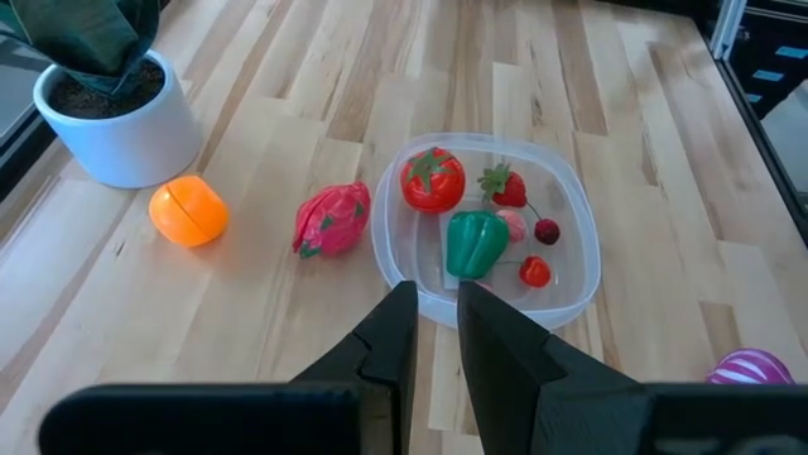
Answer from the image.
Could a small rightward step, from the camera's view, help line the gripper up with the pink fruit seen at 335,214?
[A] no [B] yes
Answer: A
Is the x-value of the pink fruit seen at 335,214 larger than that of the green toy pepper seen at 477,228 in the image?
[A] no [B] yes
Answer: A
With columns numbered from the left edge, is the column shift that would bring the orange toy fruit seen at 186,206 to the centre positive or negative?
[A] positive [B] negative
Answer: A
A sideways reach starts at the orange toy fruit seen at 186,206 and ends at the green toy pepper seen at 477,228. Which image direction is that, left or right?
[A] right [B] left
Answer: A
